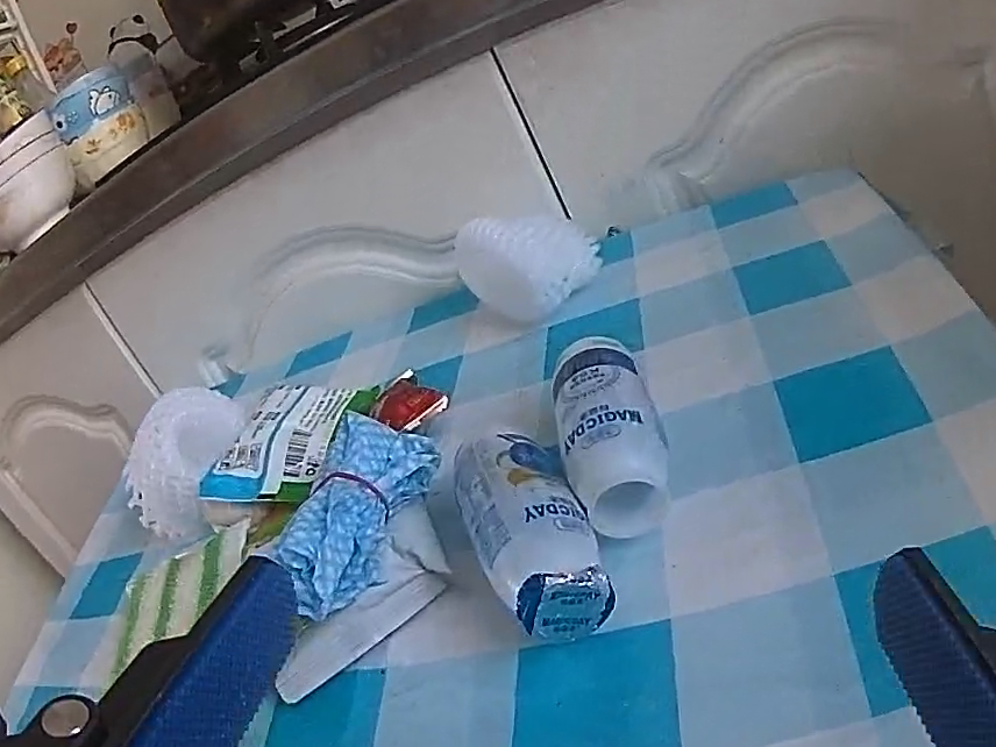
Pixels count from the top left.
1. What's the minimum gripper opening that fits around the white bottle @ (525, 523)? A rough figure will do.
4 centimetres.
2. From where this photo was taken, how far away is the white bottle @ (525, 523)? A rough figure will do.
24 centimetres.
